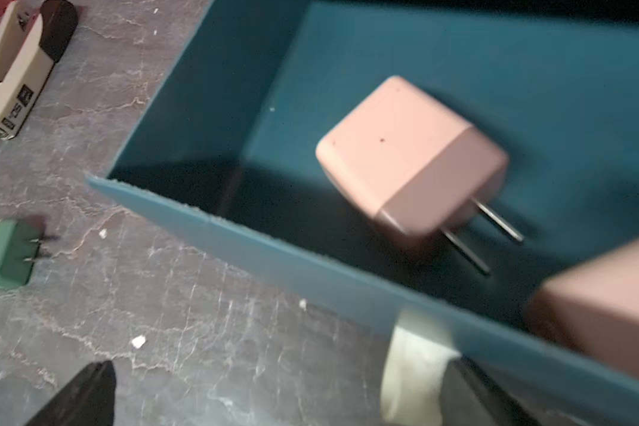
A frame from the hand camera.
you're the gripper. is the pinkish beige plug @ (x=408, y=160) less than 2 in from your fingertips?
Nope.
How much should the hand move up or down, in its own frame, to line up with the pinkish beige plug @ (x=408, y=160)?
1.2 in up.
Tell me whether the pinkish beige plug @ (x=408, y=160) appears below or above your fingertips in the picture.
Above.
